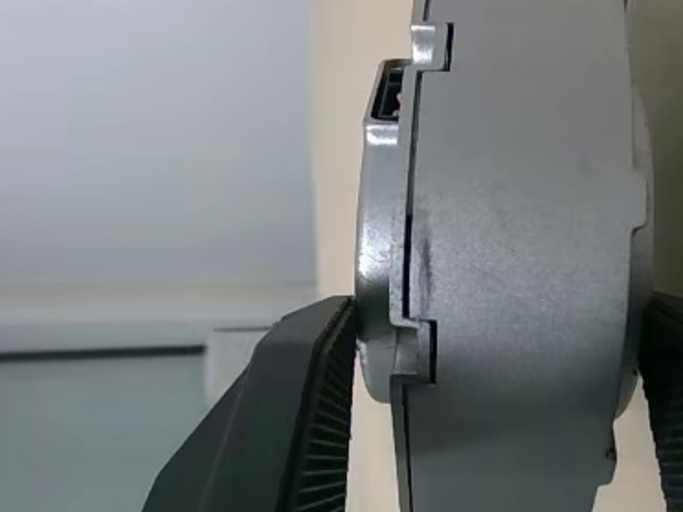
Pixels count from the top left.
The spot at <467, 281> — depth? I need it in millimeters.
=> 86
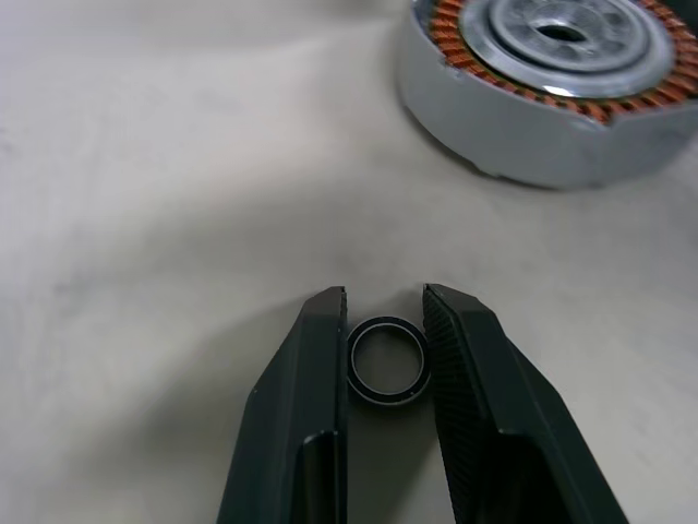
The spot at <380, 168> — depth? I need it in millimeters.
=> 126
